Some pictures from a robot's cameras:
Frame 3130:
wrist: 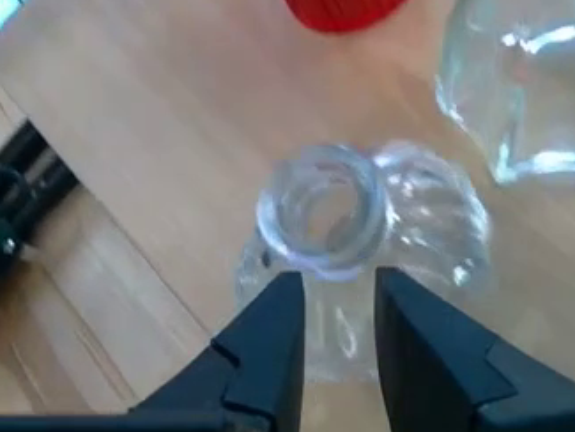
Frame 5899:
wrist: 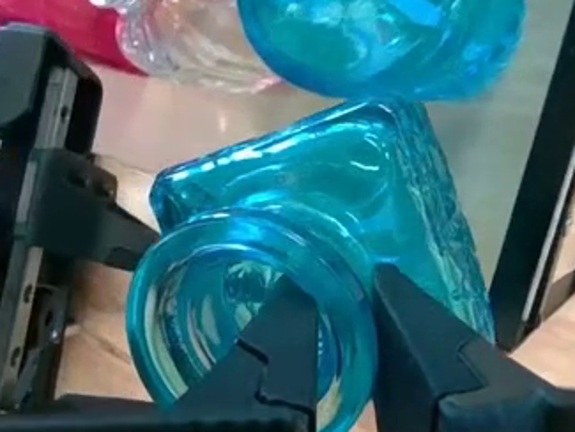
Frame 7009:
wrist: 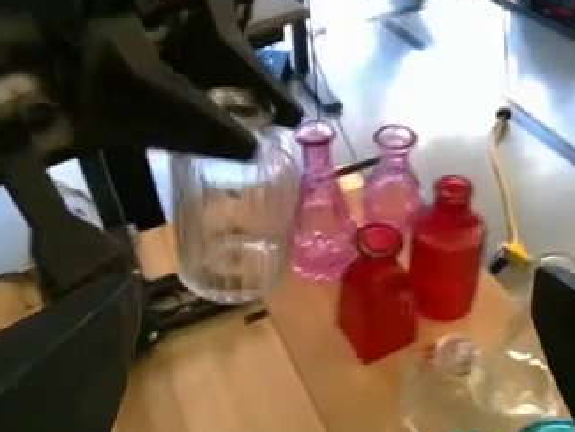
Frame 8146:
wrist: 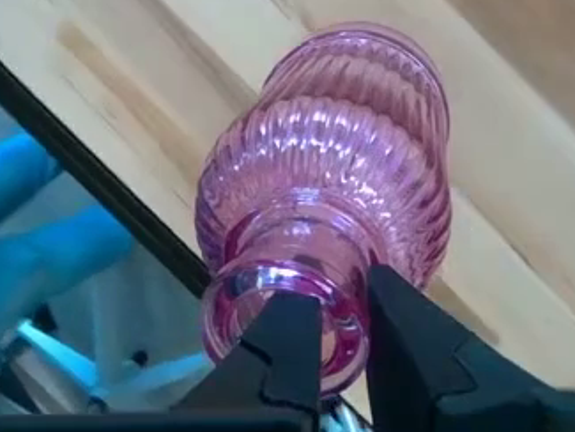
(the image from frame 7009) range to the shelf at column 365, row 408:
0.443 meters
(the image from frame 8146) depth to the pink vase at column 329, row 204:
0.111 meters
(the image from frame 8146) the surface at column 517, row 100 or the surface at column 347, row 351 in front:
the surface at column 347, row 351
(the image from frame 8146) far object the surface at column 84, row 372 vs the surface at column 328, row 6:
the surface at column 84, row 372
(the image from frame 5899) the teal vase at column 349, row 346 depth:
0.092 meters
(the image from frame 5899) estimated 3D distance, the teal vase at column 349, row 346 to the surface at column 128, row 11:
0.159 meters
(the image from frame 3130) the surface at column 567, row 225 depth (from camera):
0.172 meters
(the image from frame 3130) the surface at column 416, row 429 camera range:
0.081 meters
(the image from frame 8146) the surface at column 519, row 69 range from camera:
0.230 meters
